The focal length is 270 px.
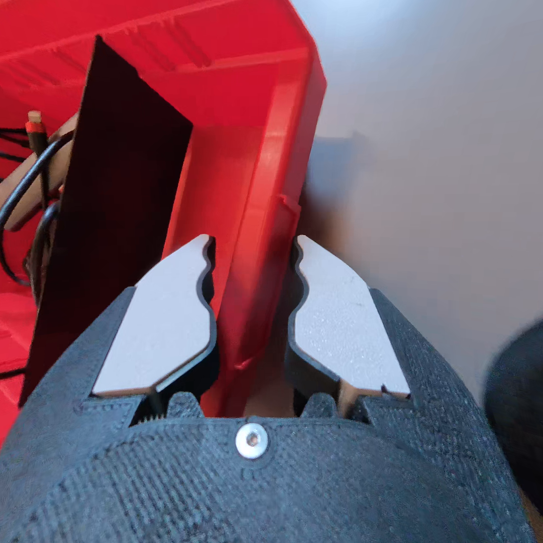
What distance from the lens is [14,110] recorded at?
0.209 m

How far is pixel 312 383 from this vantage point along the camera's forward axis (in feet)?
0.239

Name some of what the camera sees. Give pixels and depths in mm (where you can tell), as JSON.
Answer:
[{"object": "pale tabletop", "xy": [435, 111], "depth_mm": 134}, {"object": "grey-brown hub", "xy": [24, 206]}, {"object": "red-tipped plug", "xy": [34, 128], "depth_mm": 138}, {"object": "black divider", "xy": [114, 197], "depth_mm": 144}, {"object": "red bin", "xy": [259, 118]}]

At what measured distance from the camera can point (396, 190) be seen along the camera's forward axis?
5.56 inches

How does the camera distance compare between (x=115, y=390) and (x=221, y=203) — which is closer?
(x=115, y=390)

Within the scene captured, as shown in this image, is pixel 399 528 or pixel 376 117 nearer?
pixel 399 528

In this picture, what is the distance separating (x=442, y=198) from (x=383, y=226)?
0.093 feet

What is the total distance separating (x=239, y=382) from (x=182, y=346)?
0.211 feet

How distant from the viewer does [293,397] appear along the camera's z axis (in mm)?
162

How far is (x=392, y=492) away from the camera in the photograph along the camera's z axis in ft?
0.155

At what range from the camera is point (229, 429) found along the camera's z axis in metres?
0.053

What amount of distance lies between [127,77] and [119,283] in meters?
0.117

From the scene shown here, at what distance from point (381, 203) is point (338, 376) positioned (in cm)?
10.7

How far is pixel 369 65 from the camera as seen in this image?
146 millimetres

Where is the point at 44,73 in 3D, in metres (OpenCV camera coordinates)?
(-0.153, -0.133, 0.162)

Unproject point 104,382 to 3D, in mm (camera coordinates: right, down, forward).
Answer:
(-40, 26, 62)

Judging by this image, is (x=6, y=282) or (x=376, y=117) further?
(x=6, y=282)

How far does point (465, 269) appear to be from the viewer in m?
0.130
